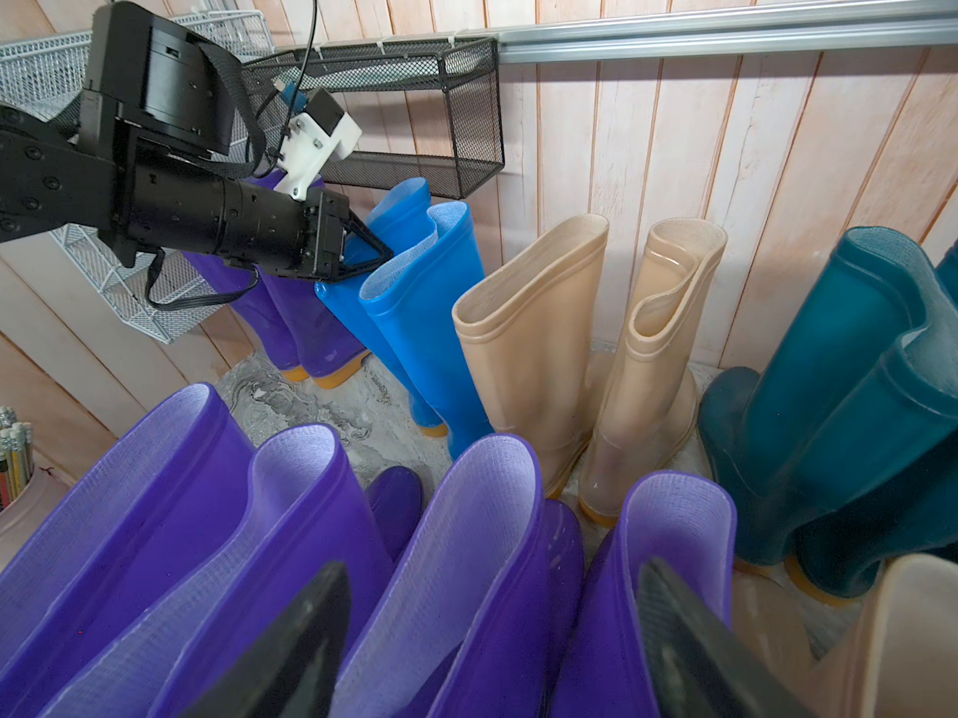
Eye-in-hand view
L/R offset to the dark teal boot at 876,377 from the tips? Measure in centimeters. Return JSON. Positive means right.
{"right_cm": 21.4}
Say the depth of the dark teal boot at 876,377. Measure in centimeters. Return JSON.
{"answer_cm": 22.7}
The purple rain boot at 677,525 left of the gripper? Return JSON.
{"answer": false}
